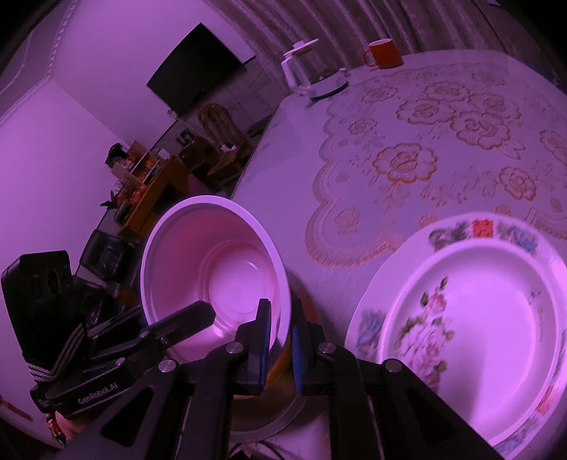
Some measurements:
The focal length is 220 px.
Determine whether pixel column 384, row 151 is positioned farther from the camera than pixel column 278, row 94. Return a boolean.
False
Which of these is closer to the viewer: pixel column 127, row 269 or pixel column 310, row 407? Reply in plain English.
Pixel column 310, row 407, I think.
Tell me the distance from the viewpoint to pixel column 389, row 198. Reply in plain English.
Approximately 22 centimeters.
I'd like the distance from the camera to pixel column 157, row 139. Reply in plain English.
233 centimeters, roughly.
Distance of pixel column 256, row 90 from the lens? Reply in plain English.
Pixel column 256, row 90 sits about 165 centimeters away.
